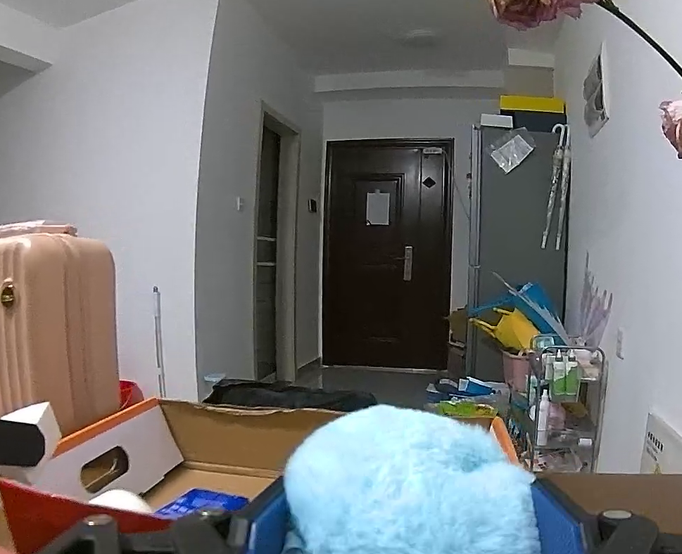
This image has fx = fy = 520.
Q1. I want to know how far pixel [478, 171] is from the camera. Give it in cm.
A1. 286.8 centimetres

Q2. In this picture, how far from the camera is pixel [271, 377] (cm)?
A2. 399.7 centimetres

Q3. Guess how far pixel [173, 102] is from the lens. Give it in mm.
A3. 2812 millimetres

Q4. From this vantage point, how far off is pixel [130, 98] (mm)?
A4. 2887 millimetres

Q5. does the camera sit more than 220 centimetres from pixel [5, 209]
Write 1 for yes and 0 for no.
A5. 1

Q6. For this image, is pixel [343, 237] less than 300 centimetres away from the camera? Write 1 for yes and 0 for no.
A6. 0

